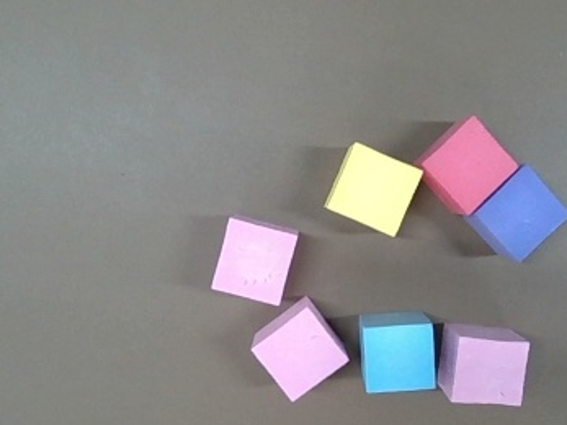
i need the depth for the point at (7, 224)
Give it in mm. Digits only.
601
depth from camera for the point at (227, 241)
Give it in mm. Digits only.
539
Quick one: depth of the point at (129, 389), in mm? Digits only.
604
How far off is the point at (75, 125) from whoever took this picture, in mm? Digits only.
597
